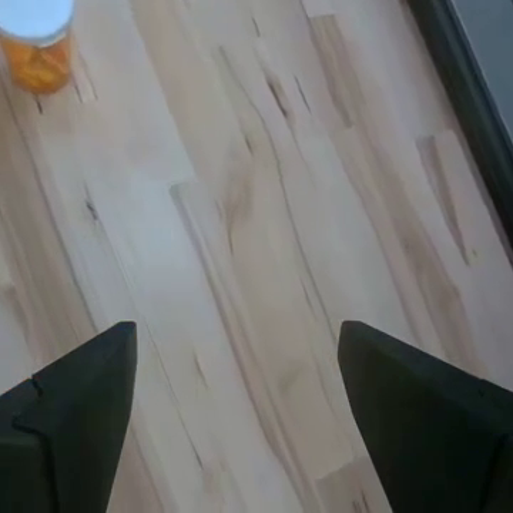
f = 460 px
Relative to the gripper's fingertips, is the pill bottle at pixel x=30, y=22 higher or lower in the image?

higher

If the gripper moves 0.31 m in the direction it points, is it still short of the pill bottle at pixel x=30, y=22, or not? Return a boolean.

false

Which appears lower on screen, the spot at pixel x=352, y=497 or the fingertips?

the spot at pixel x=352, y=497

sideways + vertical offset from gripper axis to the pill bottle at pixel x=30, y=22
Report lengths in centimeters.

left: 9 cm and up: 9 cm

